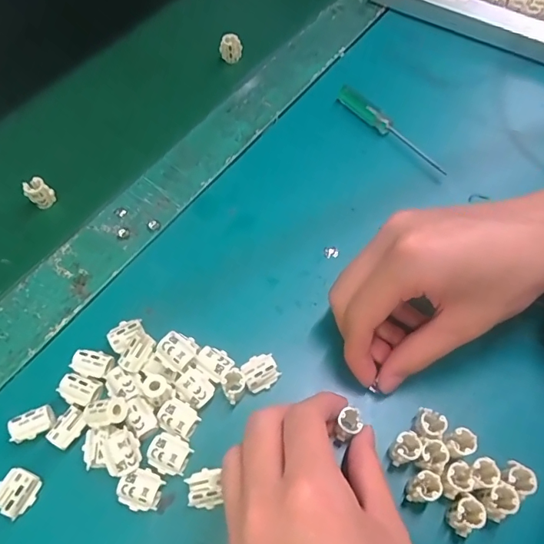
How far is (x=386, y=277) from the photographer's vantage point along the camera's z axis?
24.6 centimetres

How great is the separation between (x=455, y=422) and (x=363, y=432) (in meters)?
0.085

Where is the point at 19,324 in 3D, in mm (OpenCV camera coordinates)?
(-164, 34, 305)

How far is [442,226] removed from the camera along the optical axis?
247 millimetres

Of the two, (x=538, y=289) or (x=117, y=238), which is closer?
(x=538, y=289)

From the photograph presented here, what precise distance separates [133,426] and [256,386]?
7.4 centimetres

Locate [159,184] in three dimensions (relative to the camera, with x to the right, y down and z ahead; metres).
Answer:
(-0.088, -0.068, 0.364)

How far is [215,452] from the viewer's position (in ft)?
0.882

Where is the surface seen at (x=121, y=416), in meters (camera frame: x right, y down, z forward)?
(-0.085, 0.082, 0.265)

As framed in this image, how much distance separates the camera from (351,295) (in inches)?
10.47

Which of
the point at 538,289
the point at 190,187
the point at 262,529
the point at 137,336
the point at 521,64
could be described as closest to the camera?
the point at 262,529

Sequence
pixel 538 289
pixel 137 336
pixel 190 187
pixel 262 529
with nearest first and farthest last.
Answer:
pixel 262 529 → pixel 538 289 → pixel 137 336 → pixel 190 187

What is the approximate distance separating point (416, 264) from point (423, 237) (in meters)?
0.015

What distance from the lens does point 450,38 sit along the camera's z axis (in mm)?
458

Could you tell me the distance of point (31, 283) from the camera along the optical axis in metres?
0.320

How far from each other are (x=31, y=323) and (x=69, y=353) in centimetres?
3.5

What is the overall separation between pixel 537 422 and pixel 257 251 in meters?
0.216

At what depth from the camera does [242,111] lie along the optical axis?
404 mm

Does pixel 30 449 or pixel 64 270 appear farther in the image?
pixel 64 270

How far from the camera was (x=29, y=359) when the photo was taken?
29.5cm

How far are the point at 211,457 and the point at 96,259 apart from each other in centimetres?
16.0

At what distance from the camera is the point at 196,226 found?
343 mm

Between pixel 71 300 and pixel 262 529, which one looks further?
pixel 71 300
